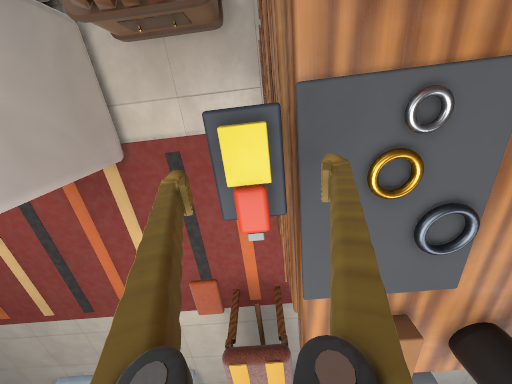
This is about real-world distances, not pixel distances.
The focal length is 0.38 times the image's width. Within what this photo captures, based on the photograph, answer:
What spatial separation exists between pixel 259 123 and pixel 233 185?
0.086m

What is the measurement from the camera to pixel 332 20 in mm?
236

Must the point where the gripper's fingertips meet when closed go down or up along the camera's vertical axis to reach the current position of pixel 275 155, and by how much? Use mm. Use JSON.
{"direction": "up", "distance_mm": 35}

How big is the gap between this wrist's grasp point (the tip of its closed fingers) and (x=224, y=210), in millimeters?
104

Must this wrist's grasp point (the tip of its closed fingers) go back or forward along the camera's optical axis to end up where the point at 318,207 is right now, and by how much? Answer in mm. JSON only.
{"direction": "forward", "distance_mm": 86}

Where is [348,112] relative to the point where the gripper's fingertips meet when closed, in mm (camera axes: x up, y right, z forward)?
(86, 118, 33)

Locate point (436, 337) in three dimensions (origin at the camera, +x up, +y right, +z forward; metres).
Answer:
(-0.309, 0.384, 0.449)

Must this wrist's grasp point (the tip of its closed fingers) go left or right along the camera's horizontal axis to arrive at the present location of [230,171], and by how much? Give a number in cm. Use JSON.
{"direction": "left", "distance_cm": 3.2}

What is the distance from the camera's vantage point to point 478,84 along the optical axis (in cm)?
25.3

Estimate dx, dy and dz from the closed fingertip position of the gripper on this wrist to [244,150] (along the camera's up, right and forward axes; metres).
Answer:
(0.037, -0.013, 0.029)

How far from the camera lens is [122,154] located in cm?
121.3

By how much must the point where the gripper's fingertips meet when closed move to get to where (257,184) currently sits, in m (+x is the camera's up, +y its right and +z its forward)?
(-0.004, 0.003, 0.049)

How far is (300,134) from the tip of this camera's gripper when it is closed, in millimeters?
96

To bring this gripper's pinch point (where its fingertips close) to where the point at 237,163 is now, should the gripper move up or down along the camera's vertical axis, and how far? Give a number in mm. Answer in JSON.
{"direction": "up", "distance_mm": 22}

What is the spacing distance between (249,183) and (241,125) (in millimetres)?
74

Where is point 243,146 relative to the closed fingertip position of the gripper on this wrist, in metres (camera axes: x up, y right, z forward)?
(0.042, -0.014, 0.027)

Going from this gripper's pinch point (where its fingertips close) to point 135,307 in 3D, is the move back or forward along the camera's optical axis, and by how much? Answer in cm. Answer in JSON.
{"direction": "back", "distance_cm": 15.6}

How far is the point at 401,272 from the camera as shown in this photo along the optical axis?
0.368m

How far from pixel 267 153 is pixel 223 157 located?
0.182 ft

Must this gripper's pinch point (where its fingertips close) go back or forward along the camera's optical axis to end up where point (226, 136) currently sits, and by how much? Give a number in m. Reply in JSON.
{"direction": "forward", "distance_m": 0.023}
